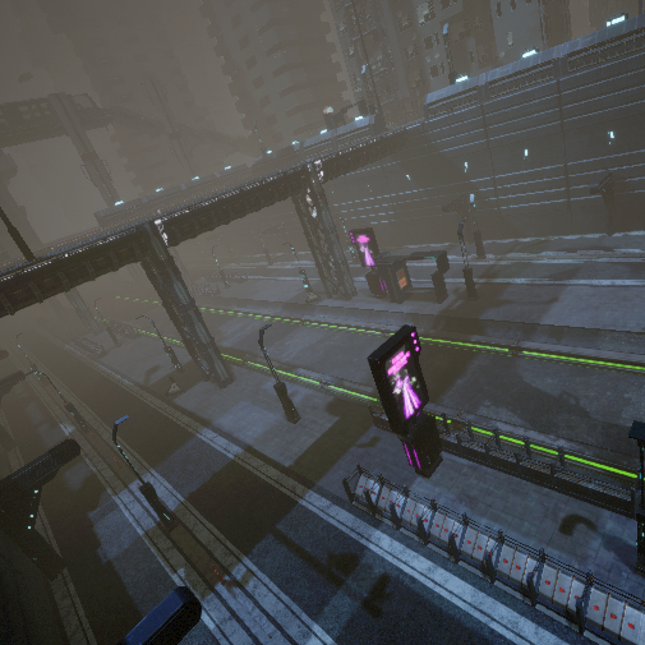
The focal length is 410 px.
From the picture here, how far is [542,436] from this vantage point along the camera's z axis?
1637 centimetres

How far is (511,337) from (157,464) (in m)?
21.9

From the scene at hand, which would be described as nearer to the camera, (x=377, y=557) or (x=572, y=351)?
(x=377, y=557)

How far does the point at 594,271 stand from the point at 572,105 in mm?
12653

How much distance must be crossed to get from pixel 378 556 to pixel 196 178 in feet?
201

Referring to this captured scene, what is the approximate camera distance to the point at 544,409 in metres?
18.6

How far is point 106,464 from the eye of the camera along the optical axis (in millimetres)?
25893

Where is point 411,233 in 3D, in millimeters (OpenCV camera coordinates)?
(10128, -10030, 44991)

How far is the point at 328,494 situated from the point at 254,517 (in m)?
3.31

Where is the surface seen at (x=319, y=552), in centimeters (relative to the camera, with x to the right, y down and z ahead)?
(-4, 837, 1501)

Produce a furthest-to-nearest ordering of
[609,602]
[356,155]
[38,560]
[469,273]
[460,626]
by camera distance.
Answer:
[356,155] > [469,273] > [38,560] > [460,626] > [609,602]

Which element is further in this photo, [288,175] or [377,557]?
[288,175]

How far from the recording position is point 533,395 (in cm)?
1966

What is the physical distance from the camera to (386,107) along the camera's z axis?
55.2 m

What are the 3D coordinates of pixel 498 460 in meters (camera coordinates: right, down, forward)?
(6.68, 5.19, 14.97)

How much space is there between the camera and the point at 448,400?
849 inches

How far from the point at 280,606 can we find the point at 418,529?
522 centimetres

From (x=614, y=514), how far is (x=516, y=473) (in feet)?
10.4

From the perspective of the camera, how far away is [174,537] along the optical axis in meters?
18.3

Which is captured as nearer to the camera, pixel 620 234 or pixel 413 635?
pixel 413 635

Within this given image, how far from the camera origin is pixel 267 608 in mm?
13899

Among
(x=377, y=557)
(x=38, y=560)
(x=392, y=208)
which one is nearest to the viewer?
(x=377, y=557)

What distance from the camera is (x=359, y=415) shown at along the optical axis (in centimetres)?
2133
